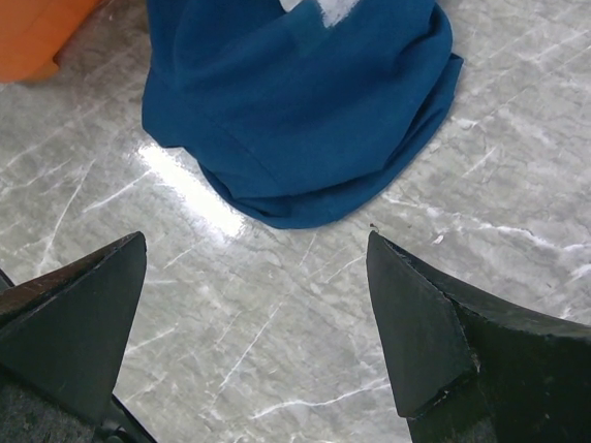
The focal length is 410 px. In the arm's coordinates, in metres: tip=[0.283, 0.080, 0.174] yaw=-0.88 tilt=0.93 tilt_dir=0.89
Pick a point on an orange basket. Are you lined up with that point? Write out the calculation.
Orange basket: pixel (6, 4)
Where the gripper would land if lowered vertically: (317, 224)
Offset right in the image ≈ -0.203 m
Offset up in the image ≈ 0.152 m
Image right, in the arm's axes = (cos(yaw), sin(yaw)) = (cos(-0.88), sin(-0.88)) = (0.637, -0.771)
Image up, in the arm's axes = (-sin(yaw), cos(yaw)) = (0.771, 0.637)
Move = offset right × image right + offset up × image up = -0.203 × (0.637, -0.771) + 0.152 × (0.771, 0.637) = (-0.012, 0.253) m
New position = tip + move = (0.283, 0.080) + (-0.012, 0.253) = (0.271, 0.333) m
Length of the move = √((-0.012)² + 0.253²) = 0.253 m
Lined up (within 0.02 m)? 0.253 ≥ 0.02, so no
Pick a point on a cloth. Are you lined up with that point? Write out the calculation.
Cloth: pixel (300, 109)
Where the gripper would land if lowered vertically: (317, 224)
Offset right in the image ≈ -0.004 m
Offset up in the image ≈ 0.075 m
Image right, in the arm's axes = (cos(yaw), sin(yaw)) = (cos(-0.88), sin(-0.88)) = (0.637, -0.771)
Image up, in the arm's axes = (-sin(yaw), cos(yaw)) = (0.771, 0.637)
Move = offset right × image right + offset up × image up = -0.004 × (0.637, -0.771) + 0.075 × (0.771, 0.637) = (0.055, 0.051) m
New position = tip + move = (0.283, 0.080) + (0.055, 0.051) = (0.338, 0.131) m
Length of the move = √(0.055² + 0.051²) = 0.075 m
Lined up (within 0.02 m)? 0.075 ≥ 0.02, so no
